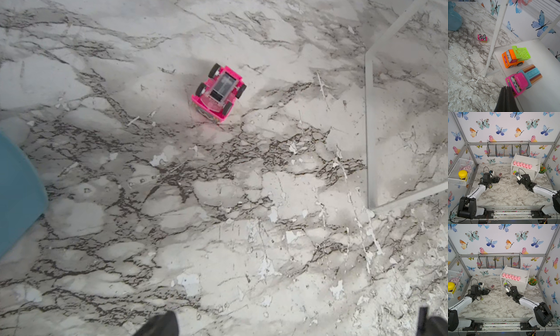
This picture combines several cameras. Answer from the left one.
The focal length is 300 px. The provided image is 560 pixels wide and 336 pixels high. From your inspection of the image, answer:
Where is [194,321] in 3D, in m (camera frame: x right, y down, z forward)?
(-0.017, 0.098, 0.216)

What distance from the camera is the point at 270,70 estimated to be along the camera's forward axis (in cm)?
30.4

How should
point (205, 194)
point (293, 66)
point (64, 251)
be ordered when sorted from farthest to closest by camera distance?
point (293, 66)
point (205, 194)
point (64, 251)

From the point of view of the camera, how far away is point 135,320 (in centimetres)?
21.0

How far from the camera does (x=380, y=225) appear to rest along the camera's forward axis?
27.7 cm

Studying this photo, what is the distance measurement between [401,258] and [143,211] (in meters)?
0.242

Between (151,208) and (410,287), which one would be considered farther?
(410,287)

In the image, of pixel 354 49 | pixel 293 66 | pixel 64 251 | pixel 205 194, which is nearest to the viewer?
pixel 64 251

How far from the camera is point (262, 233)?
0.247 metres

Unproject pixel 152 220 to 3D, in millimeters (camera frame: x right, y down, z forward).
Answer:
(-47, 35, 231)

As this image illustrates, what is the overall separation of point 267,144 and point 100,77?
14.2 cm

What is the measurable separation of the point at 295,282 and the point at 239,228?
0.063 m

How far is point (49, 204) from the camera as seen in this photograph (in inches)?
8.72

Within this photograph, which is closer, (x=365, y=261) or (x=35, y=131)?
(x=35, y=131)

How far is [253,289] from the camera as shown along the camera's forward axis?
231 mm

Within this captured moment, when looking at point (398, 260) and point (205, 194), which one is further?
point (398, 260)

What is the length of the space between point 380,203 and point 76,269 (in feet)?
0.862

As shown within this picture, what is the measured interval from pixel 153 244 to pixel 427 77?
41.3cm

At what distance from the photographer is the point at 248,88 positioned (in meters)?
0.290

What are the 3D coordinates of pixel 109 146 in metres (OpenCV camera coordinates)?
(-0.079, -0.015, 0.242)

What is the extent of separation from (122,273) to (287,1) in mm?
313

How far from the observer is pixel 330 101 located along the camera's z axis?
0.313 m

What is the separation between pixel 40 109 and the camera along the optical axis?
0.239m
